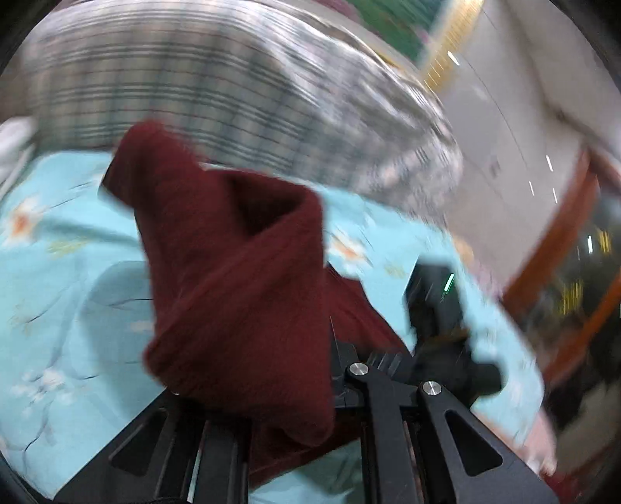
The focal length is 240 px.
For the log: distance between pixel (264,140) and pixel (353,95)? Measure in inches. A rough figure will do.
about 9 inches
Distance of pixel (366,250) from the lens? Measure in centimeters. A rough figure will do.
about 48 centimeters
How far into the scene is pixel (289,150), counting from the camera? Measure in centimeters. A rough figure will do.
about 46 centimeters
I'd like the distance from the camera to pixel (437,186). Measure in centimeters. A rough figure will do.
about 71 centimeters
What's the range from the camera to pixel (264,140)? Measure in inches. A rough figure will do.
about 17 inches
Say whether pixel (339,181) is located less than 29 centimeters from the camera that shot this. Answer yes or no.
no
